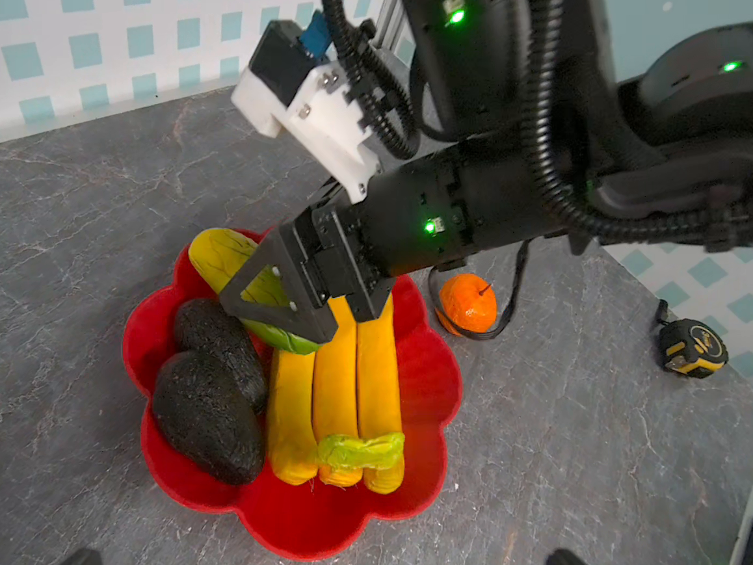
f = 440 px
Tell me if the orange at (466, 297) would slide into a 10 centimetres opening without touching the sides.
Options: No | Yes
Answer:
Yes
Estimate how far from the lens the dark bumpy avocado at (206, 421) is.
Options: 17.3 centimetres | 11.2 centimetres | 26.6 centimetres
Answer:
26.6 centimetres
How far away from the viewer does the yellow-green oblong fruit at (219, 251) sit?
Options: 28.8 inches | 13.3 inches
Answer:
13.3 inches
